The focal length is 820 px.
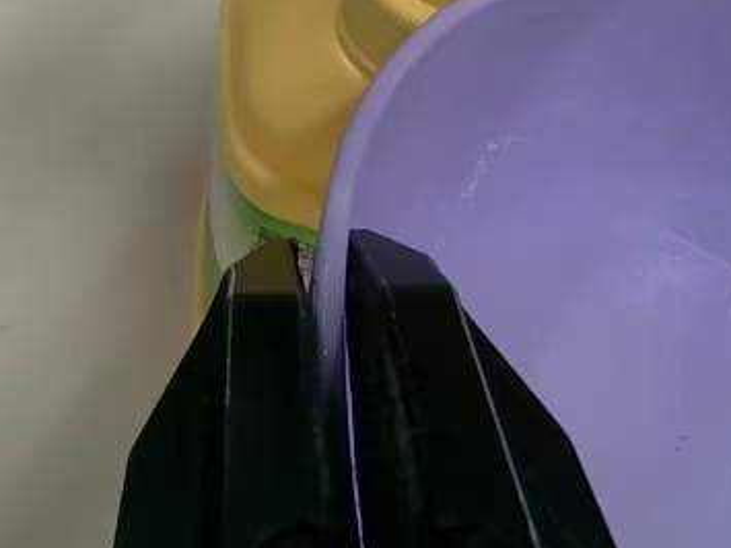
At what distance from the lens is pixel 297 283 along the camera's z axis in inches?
3.13

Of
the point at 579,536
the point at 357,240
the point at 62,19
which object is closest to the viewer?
the point at 579,536

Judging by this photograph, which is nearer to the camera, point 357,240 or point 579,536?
point 579,536

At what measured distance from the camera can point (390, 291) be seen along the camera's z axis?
77 mm

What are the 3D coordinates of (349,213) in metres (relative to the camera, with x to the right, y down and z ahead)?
(-0.002, -0.007, 0.087)

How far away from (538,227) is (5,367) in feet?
0.58

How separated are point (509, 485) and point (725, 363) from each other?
0.308 feet

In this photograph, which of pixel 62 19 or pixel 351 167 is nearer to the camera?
pixel 351 167

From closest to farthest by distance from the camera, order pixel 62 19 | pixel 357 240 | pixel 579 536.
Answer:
pixel 579 536 → pixel 357 240 → pixel 62 19

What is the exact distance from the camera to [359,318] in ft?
0.26

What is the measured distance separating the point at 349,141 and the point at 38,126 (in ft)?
0.76

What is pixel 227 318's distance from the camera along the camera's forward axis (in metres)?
0.07

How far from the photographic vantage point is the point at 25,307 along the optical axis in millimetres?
252

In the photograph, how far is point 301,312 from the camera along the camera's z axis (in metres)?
0.08

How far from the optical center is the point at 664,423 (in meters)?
0.14

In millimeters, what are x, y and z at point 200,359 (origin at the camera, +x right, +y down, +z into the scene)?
(-15, 8, 73)

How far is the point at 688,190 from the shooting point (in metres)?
0.14

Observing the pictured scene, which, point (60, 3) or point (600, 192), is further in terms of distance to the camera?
point (60, 3)

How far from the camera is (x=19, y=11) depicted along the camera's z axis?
31.0cm

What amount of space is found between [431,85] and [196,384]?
54 millimetres

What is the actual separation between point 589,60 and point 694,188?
34mm

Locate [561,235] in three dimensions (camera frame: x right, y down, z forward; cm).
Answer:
(3.2, -0.7, 14.0)

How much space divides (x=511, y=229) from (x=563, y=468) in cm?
7.3
